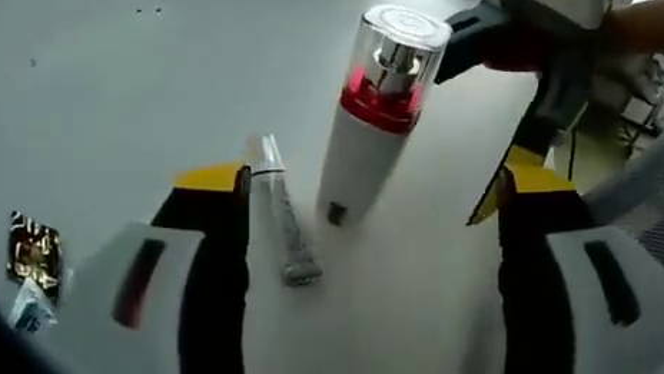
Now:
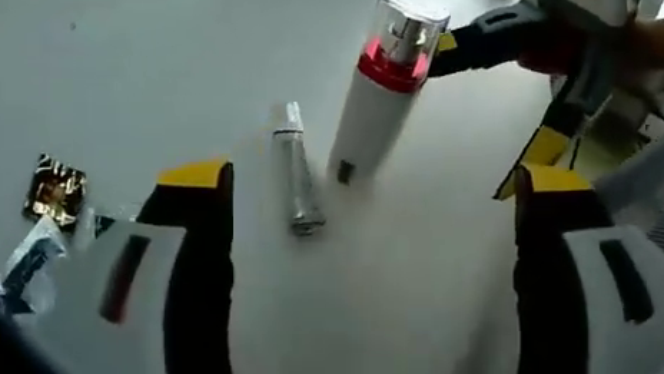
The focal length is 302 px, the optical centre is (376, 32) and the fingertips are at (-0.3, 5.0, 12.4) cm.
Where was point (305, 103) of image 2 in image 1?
[283, 134]
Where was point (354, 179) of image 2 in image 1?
[346, 222]
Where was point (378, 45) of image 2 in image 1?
[363, 76]
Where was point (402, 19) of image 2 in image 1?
[391, 45]
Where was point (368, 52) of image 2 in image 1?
[351, 85]
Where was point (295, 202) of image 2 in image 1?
[285, 255]
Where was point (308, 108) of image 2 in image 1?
[287, 138]
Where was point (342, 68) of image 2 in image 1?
[323, 91]
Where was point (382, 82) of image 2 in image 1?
[371, 120]
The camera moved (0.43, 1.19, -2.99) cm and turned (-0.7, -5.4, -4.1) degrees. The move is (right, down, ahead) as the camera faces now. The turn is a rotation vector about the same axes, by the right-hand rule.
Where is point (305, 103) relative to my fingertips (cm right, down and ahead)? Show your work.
Match in image 1: (283, 134)
Lens distortion: too large to triangulate
Estimated depth ≈ 30.4 cm
Right of the camera ≈ -7.4 cm
Down from the camera ≈ 7.5 cm
From the fingertips = (right, down, depth) - fingertips = (-7.4, 7.5, 30.4) - (-0.3, 5.0, 12.4) = (-7.1, 2.5, 18.0) cm
Between the fingers? no
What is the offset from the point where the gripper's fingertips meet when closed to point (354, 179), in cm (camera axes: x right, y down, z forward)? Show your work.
Match in image 1: (346, 222)
Lens distortion: too large to triangulate
Estimated depth ≈ 20.8 cm
Right of the camera ≈ -1.7 cm
Down from the camera ≈ 11.1 cm
From the fingertips = (right, down, depth) - fingertips = (-1.7, 11.1, 20.8) - (-0.3, 5.0, 12.4) = (-1.4, 6.1, 8.4) cm
Between the fingers? no
